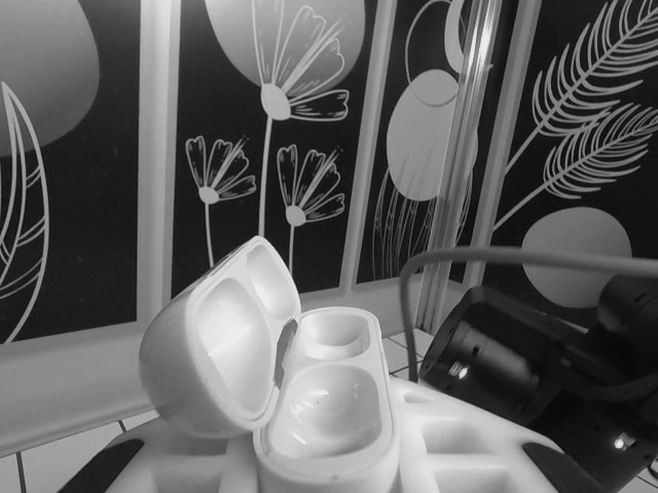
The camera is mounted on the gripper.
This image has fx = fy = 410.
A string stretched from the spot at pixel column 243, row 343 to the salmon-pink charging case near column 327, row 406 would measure 0.019 m.
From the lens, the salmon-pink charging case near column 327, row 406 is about 0.070 m away.
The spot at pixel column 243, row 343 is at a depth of 0.074 m.
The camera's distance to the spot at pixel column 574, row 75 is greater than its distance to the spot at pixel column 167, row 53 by 0.226 m.
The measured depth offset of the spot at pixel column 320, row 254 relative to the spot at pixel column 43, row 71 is 0.300 m.
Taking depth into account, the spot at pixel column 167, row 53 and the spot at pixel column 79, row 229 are 0.223 m apart.
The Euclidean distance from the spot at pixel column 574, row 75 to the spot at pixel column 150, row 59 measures 0.670 m.
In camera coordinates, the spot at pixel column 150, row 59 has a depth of 0.453 m.
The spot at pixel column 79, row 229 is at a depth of 0.452 m.
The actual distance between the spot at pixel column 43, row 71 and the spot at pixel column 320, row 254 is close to 0.442 m.
